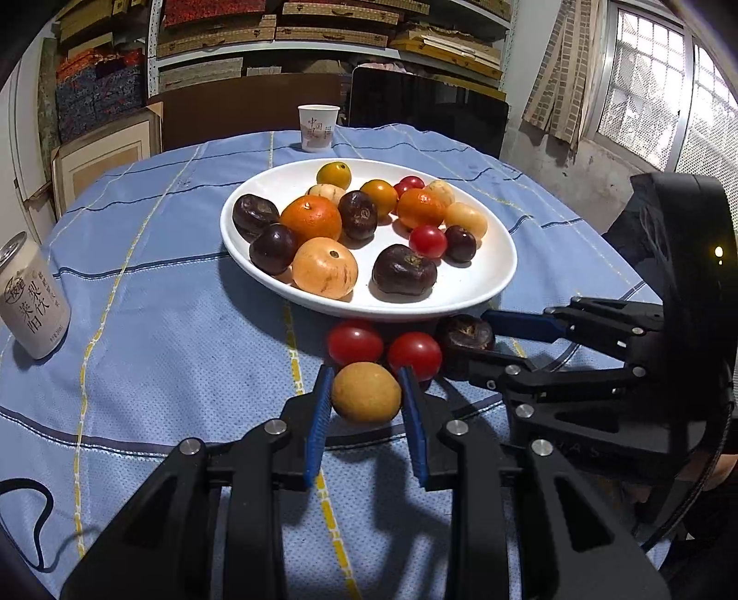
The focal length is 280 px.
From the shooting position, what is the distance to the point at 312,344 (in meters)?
0.17

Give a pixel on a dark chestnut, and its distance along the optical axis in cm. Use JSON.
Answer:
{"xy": [462, 333], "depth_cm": 16.6}

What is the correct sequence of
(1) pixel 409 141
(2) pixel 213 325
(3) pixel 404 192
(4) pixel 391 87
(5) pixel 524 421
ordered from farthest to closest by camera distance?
(4) pixel 391 87
(1) pixel 409 141
(3) pixel 404 192
(2) pixel 213 325
(5) pixel 524 421

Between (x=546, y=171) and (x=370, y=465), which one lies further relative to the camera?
(x=546, y=171)

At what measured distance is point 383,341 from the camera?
6.69 inches

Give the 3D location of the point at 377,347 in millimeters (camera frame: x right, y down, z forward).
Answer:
(7, 23, 150)

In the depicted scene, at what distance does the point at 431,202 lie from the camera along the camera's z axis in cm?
24.0

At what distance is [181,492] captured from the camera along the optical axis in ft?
0.15

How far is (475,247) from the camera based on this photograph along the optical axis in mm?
227

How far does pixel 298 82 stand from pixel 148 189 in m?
1.04

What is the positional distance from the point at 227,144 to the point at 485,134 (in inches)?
59.91

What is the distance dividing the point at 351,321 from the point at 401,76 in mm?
1383

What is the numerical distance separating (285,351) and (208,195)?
25.9 centimetres

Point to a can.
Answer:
(32,303)

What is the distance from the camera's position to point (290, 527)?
96 mm

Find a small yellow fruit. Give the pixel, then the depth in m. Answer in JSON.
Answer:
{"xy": [366, 393], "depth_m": 0.103}

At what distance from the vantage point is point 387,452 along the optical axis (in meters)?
0.13

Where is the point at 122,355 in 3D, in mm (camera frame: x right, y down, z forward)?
(-164, 35, 138)

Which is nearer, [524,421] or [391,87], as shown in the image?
[524,421]

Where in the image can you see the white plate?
[461,296]

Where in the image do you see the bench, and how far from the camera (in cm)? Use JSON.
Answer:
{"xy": [152, 351], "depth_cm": 14.6}

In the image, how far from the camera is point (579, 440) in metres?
0.07
